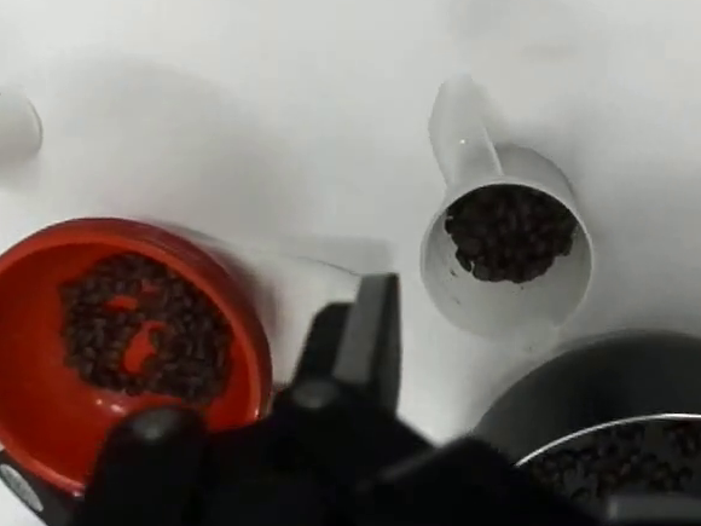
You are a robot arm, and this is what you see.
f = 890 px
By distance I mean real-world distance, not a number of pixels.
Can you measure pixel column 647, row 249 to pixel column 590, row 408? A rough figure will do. 0.11 m
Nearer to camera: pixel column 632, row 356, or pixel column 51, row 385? pixel column 632, row 356
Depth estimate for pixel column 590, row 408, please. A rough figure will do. 0.42 m
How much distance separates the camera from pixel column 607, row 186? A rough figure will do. 0.48 m
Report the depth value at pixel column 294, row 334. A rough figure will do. 0.55 m
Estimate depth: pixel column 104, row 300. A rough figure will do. 0.53 m
